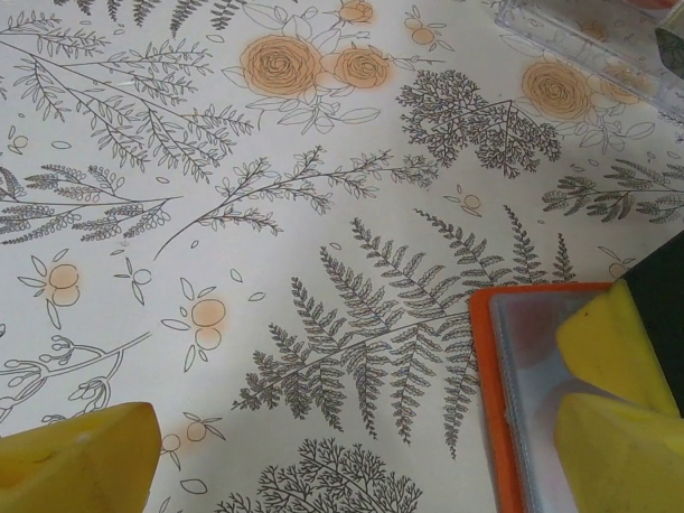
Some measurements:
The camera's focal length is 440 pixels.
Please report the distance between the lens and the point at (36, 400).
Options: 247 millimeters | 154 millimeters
154 millimeters
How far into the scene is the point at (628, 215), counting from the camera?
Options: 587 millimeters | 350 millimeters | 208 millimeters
208 millimeters
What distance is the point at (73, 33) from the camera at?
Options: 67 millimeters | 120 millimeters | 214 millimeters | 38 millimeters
214 millimeters
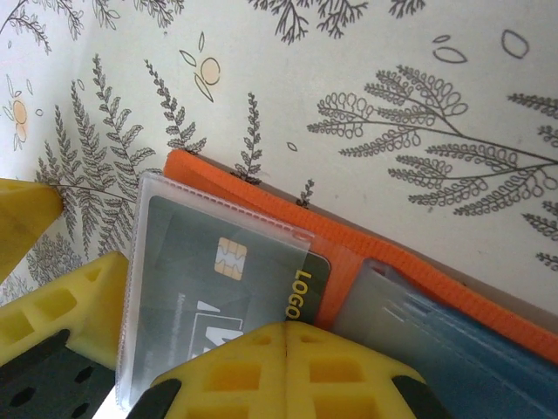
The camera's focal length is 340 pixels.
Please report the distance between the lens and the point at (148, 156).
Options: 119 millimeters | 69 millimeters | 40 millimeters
119 millimeters
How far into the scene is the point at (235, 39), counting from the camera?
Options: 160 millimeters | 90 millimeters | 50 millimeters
90 millimeters
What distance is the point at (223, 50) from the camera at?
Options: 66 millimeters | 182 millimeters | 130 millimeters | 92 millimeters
92 millimeters
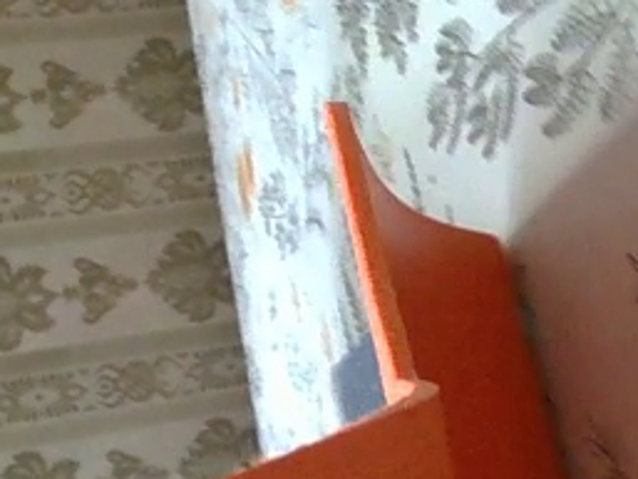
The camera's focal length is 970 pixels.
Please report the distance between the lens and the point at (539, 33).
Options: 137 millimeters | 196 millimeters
137 millimeters
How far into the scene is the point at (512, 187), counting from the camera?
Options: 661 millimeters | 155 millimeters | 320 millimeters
155 millimeters
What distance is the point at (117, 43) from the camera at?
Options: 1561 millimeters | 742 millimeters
742 millimeters
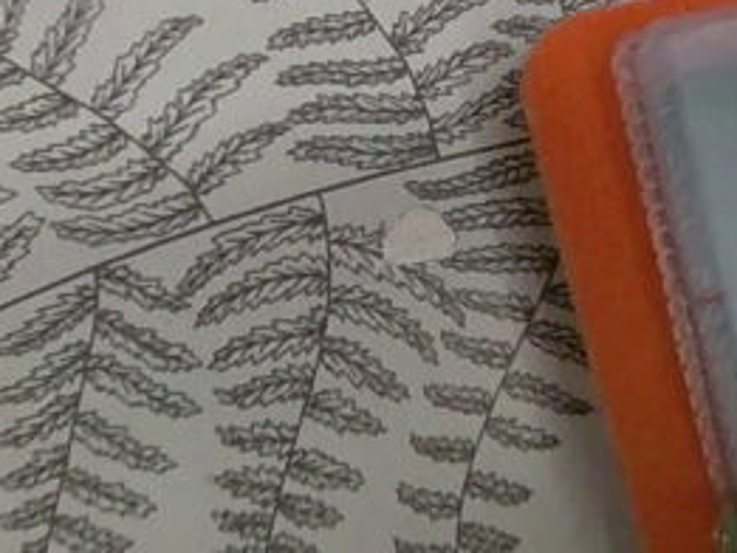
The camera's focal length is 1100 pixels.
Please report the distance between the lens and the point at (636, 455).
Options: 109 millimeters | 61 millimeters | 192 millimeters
109 millimeters
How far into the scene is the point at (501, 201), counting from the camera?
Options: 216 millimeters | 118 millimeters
118 millimeters
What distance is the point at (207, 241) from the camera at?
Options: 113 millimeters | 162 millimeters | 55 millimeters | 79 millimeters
113 millimeters
